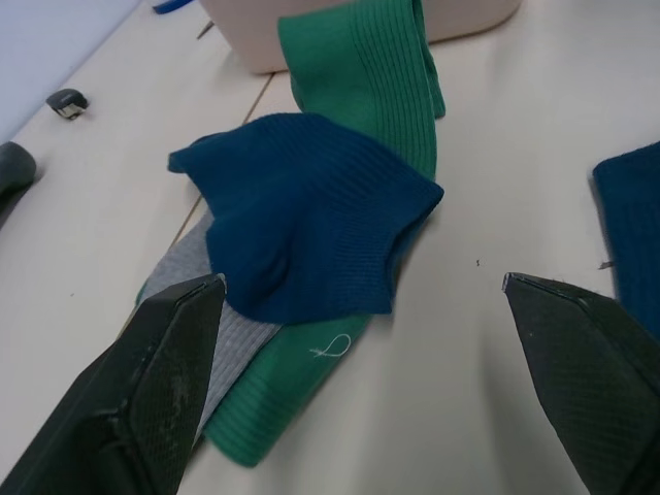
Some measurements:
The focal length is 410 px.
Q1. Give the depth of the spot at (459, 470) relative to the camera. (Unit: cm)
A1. Close to 11.7cm.

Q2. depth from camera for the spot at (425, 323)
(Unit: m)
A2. It's about 0.148m away.

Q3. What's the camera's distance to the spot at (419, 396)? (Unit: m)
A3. 0.135m from the camera.

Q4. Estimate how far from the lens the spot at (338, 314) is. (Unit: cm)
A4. Around 14.9cm.

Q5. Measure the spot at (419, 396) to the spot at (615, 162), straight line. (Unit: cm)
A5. Straight line: 11.1cm.

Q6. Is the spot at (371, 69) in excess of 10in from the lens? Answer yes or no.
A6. no

